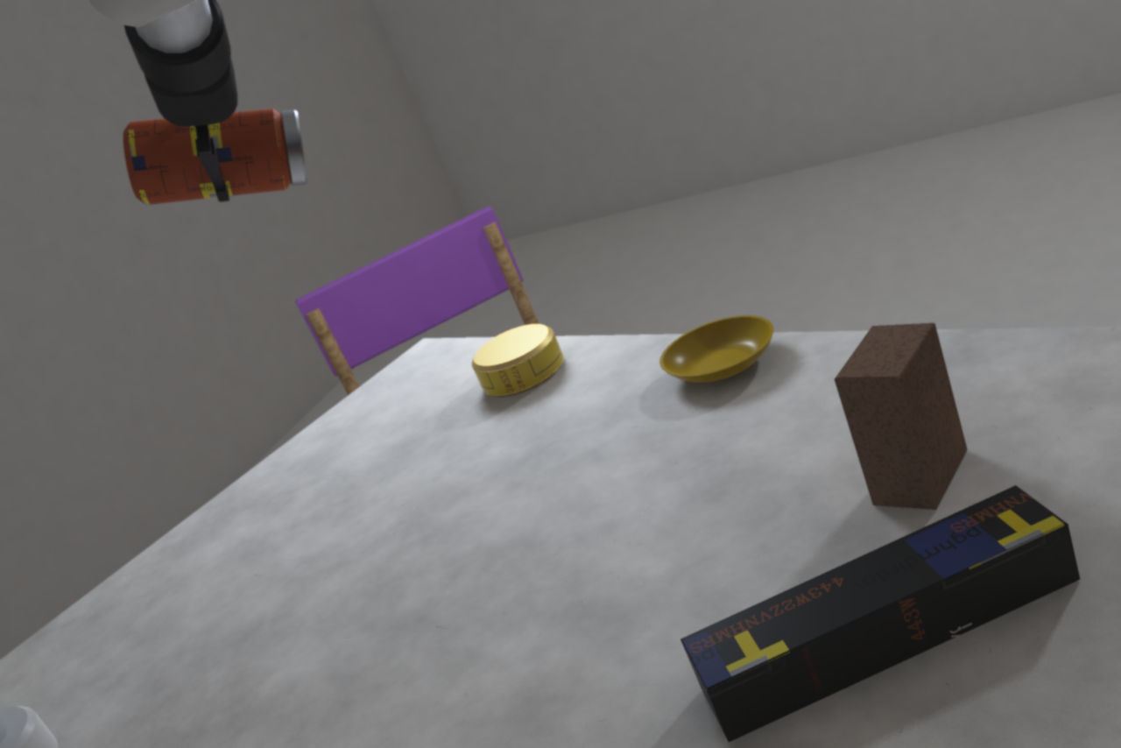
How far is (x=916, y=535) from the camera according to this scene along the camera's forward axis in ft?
1.761

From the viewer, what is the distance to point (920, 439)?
0.590m

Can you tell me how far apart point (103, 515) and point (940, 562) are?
10.168 ft

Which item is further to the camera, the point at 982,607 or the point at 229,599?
the point at 229,599

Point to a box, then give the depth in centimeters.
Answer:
(880, 610), 50.1 centimeters

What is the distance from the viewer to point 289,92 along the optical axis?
4.104m

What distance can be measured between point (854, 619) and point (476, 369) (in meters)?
0.545

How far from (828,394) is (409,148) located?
418.7cm

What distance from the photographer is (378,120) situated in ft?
14.968

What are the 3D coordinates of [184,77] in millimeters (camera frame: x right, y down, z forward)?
(-259, -204, 718)

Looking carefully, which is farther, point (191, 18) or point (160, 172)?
point (160, 172)

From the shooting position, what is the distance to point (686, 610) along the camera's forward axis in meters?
0.612

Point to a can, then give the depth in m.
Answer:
(518, 360), 0.962 m

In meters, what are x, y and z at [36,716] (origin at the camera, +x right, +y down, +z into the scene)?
(-0.364, 0.238, 0.724)

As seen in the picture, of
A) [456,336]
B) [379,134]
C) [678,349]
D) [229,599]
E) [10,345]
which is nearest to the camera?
[229,599]

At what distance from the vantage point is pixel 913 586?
50.5 centimetres

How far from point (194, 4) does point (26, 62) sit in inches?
114.93

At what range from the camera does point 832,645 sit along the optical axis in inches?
19.77

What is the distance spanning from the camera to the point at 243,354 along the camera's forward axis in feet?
12.205
